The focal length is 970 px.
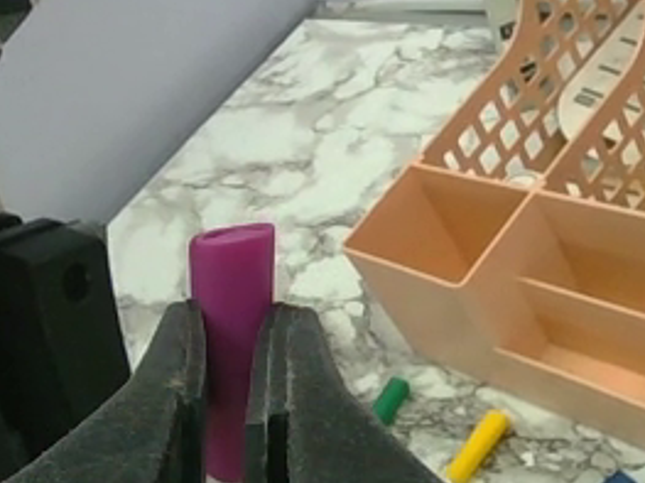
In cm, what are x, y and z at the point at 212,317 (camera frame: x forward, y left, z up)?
(13.8, 1.6, -1.1)

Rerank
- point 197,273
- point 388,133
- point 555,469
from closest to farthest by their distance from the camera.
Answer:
point 197,273 < point 555,469 < point 388,133

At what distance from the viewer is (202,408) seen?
100 mm

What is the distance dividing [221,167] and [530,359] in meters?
0.377

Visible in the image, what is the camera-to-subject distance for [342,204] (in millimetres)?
674

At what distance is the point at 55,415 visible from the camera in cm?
19.2

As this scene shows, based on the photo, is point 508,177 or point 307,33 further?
point 307,33

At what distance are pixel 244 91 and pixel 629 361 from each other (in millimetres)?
498

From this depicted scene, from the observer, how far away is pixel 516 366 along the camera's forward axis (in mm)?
464

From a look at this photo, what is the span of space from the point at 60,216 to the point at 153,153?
102mm

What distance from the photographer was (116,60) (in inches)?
32.25

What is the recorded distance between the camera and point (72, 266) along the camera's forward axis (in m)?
0.195

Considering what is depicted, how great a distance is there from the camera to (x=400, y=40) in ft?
2.591

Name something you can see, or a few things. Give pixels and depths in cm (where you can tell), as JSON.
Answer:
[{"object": "purple cap", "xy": [229, 310], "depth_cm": 13.8}, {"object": "yellow cap", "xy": [479, 447], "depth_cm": 47.0}, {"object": "green cap", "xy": [388, 395]}]

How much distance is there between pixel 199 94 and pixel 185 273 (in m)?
0.233

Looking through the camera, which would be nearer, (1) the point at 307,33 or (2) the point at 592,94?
(2) the point at 592,94

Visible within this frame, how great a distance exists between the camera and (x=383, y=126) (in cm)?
71.5

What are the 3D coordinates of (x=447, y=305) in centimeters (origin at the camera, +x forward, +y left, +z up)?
(46.0, -5.9, -3.0)
